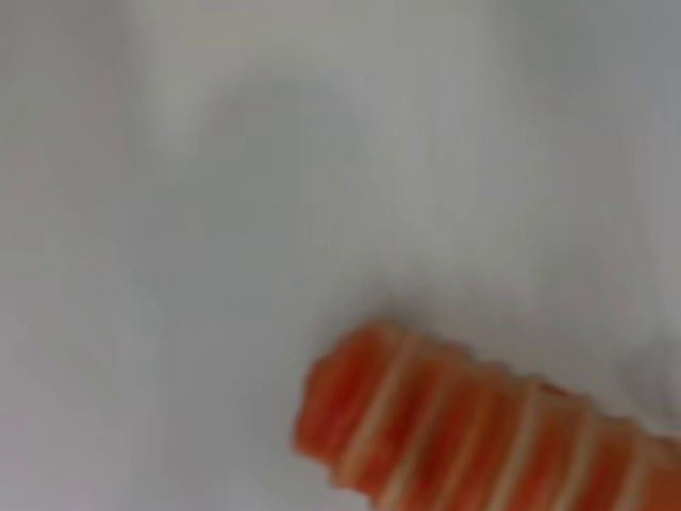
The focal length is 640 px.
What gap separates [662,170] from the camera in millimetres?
237

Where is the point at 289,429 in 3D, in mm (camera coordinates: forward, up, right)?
(240, -64, -21)

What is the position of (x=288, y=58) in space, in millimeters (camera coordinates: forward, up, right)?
(252, 78, -23)

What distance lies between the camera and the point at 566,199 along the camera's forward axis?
239 millimetres

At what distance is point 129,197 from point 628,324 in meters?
0.193

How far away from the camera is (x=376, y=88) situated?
248mm

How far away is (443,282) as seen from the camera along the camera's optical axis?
240mm

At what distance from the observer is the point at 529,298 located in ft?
0.779

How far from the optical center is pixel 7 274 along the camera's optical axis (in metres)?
0.254

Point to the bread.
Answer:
[479, 431]

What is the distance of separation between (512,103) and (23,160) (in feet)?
0.627

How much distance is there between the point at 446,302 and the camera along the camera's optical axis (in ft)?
0.785

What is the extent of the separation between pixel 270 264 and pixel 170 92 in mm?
79

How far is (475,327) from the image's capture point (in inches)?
9.36

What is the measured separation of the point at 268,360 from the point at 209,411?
1.16 inches
